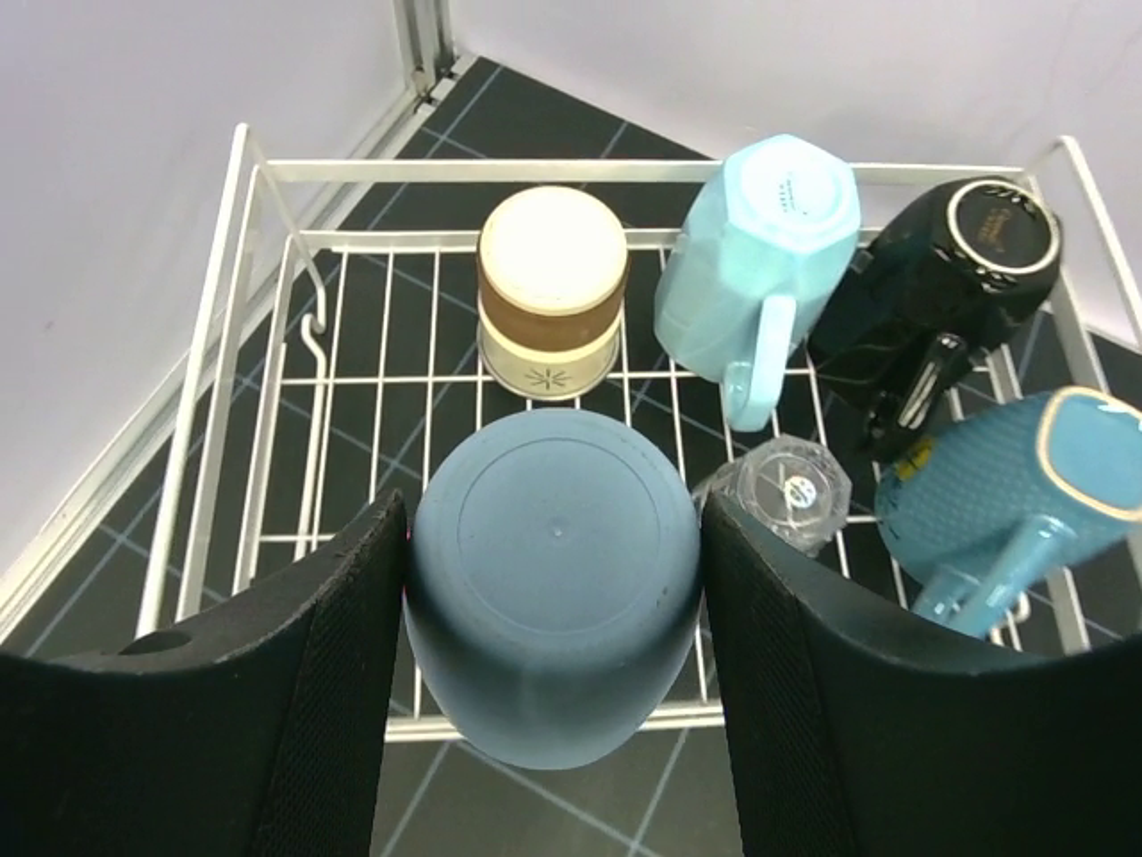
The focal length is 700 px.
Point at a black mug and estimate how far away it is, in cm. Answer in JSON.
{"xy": [960, 266], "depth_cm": 28.6}
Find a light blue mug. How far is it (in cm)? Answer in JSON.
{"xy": [1025, 490], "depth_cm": 26.6}
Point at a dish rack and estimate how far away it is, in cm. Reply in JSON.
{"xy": [259, 183], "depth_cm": 33.9}
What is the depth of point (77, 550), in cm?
37.1
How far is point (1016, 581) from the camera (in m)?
0.271
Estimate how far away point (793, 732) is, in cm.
9.3
